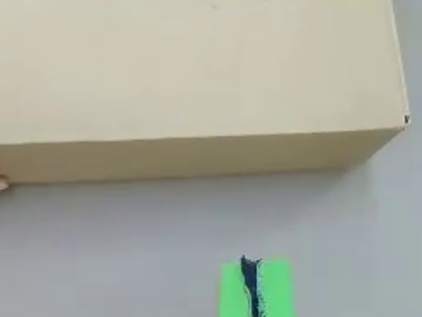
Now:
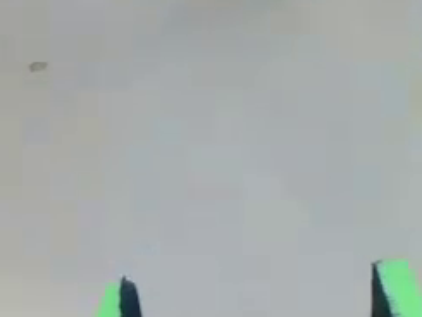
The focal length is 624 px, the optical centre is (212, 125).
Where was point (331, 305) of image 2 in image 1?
[339, 243]
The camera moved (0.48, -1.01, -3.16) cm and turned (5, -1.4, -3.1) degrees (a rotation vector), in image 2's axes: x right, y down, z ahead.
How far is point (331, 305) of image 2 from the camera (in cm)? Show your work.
In image 1: (339, 243)
Lens distortion: too large to triangulate
Depth by eye ≈ 46.3 cm
